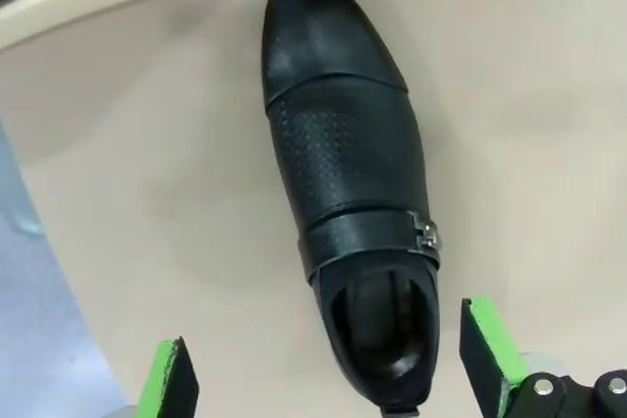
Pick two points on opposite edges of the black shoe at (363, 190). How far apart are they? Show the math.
Real span ≈ 8.0 cm
Opposite edges: (292, 208), (423, 175)
Span in the image = √((423 - 292)² + (208 - 175)²) = 135 px
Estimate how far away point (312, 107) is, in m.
0.27
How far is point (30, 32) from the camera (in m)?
0.27
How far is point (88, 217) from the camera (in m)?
0.36
